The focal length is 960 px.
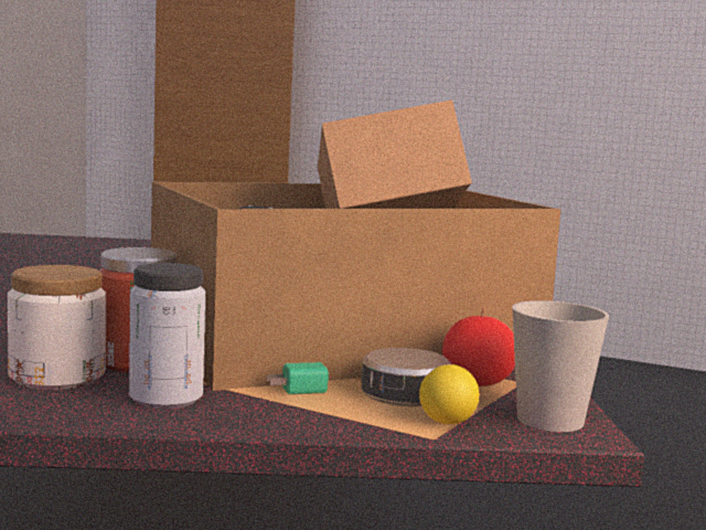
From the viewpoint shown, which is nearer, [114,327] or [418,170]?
[114,327]

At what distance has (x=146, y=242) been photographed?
1.744 meters

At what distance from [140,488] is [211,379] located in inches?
54.06

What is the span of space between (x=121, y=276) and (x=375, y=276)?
0.246 metres

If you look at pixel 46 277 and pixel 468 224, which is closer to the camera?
pixel 46 277

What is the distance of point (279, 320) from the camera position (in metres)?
0.912

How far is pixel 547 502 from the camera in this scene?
86.74 inches

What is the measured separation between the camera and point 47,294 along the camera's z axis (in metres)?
0.856

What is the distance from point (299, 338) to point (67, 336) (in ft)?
0.702

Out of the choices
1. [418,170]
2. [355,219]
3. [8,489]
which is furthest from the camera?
[8,489]

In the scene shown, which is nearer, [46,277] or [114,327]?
[46,277]

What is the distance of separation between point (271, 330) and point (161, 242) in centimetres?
22.2

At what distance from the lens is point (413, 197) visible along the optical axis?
1022 mm

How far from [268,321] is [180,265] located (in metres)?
0.103

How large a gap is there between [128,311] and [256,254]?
0.141 meters

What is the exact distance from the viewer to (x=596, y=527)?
208.7cm

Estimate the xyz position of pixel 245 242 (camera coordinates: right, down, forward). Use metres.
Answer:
(-0.099, -0.021, 0.884)

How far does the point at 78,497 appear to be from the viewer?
2.104m

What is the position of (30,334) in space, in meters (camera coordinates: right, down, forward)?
(-0.290, 0.062, 0.860)

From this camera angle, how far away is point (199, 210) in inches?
36.33

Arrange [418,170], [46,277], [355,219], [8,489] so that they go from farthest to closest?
1. [8,489]
2. [418,170]
3. [355,219]
4. [46,277]

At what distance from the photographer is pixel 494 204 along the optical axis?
1133 millimetres

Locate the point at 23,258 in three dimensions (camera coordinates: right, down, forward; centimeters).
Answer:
(-52.1, -1.0, 151.8)
